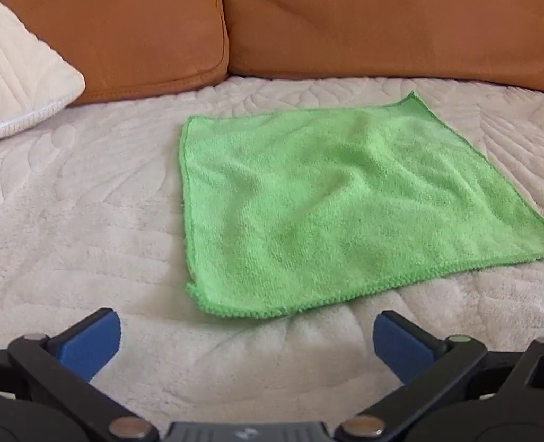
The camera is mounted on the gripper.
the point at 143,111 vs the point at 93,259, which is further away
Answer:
the point at 143,111
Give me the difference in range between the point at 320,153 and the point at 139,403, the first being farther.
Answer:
6.2 inches
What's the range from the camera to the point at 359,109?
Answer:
14.7 inches
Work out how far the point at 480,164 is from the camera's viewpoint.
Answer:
11.3 inches
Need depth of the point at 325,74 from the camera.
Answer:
19.6 inches
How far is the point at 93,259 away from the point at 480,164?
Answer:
11.3 inches
